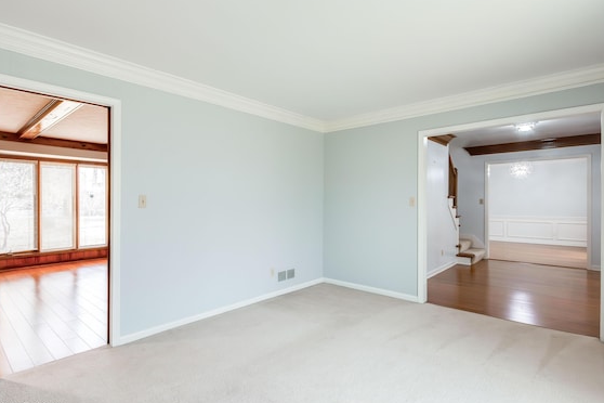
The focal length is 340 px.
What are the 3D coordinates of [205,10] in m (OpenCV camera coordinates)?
(-0.62, -1.22, 2.10)

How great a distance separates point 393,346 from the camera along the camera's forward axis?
120 inches

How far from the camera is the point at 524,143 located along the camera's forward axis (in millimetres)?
7120

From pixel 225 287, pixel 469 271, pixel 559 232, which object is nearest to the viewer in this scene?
pixel 225 287

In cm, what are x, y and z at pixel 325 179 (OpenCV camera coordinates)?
(35, -35, 529)

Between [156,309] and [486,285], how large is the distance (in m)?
4.72

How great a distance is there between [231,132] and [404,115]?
2225 mm

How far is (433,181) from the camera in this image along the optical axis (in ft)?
18.9

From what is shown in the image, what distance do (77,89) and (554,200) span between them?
11668mm

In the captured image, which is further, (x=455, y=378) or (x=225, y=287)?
(x=225, y=287)

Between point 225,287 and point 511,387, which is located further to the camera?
point 225,287

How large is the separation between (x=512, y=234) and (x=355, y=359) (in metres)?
9.81

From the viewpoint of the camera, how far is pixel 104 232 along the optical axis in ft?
25.2

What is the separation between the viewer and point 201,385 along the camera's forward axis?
234 centimetres

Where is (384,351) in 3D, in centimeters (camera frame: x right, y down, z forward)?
(70, 128, 294)

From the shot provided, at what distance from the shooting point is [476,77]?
337 cm

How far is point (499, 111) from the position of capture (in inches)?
147

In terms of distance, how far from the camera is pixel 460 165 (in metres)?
7.99

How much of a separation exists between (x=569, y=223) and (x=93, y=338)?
11.4m

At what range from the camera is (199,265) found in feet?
11.8

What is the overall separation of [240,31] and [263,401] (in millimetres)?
2526

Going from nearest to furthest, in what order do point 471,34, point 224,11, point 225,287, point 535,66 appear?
point 224,11 < point 471,34 < point 535,66 < point 225,287

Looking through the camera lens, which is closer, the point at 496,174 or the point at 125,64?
the point at 125,64
